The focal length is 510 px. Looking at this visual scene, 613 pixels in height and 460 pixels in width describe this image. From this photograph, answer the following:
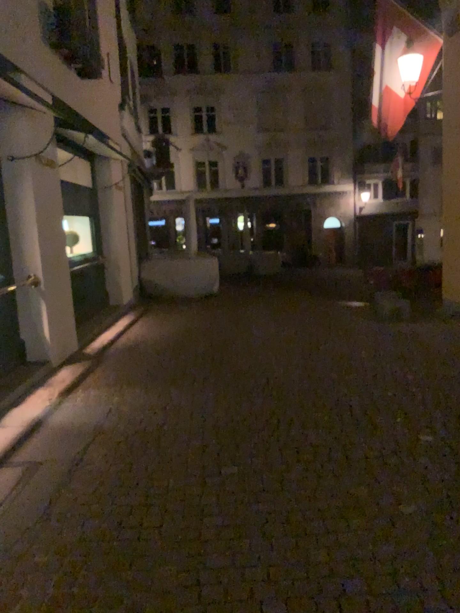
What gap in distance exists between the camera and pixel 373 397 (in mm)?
4359

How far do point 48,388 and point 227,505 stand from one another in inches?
105

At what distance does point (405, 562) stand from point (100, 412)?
2664 mm

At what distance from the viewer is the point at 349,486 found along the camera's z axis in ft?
9.59

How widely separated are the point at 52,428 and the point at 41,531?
137 cm

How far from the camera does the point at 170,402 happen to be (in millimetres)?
4445

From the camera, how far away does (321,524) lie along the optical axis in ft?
8.42

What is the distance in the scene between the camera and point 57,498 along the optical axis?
2844 millimetres

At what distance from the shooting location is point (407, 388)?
4.56 meters

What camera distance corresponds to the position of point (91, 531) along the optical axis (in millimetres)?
2545

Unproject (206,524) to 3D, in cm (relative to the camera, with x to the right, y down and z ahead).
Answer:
(-12, 114, 261)

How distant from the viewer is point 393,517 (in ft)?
8.54

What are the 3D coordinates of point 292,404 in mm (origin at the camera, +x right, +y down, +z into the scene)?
(527, 873, 4281)

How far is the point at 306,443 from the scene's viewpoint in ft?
11.6

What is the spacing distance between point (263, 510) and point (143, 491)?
0.70 meters

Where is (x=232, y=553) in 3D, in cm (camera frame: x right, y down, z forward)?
(2, 117, 238)
